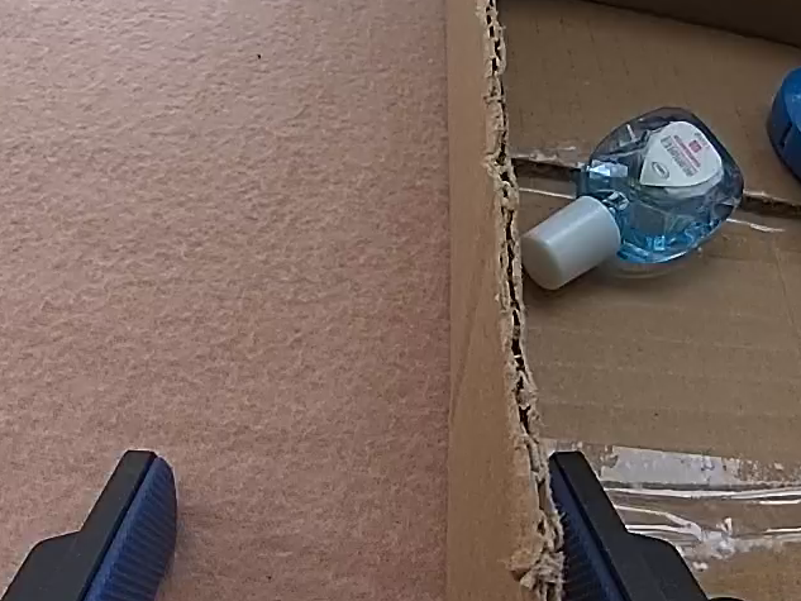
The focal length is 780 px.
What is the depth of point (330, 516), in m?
0.125
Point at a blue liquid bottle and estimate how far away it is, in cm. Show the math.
Position in the image: (659, 182)
Endpoints: (582, 165), (677, 260)
Size in the image = √((677 − 582)² + (260 − 165)²) = 134 px
Physical size ≈ 2.8 cm
Depth = focal length × physical size / size in the image = 780 × 2.8 / 134 = 16.3 cm
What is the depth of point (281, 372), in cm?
14.1
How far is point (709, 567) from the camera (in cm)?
11.9
